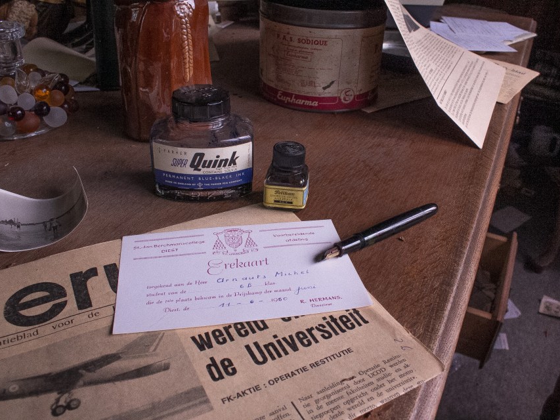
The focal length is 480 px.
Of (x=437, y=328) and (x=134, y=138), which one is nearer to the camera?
(x=437, y=328)

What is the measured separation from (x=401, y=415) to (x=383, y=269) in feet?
0.44

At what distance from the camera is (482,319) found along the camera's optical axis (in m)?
0.79

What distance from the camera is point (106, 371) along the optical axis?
302 mm

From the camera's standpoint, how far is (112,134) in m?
0.59

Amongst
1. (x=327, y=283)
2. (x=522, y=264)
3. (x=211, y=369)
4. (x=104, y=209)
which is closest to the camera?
(x=211, y=369)

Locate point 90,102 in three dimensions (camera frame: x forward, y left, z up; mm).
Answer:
(677, 265, 150)

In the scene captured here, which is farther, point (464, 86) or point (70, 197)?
point (464, 86)

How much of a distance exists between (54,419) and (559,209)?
1418 mm

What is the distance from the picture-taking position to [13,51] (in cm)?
56

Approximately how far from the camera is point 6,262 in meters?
0.39

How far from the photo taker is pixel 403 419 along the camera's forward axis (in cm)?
28

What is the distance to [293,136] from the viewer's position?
0.61 metres

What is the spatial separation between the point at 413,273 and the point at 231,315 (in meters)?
0.15

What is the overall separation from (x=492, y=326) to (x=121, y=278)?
64 cm

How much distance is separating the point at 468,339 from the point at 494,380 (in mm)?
390

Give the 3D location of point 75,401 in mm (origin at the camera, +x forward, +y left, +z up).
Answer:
(283, 120, -112)

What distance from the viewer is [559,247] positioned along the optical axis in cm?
151

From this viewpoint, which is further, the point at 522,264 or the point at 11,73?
the point at 522,264

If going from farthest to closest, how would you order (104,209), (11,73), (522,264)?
(522,264) > (11,73) > (104,209)

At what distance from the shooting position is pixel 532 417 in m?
1.05

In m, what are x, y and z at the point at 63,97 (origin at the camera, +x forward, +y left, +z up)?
(0.60, 0.27, 0.14)

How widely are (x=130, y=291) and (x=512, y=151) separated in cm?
178
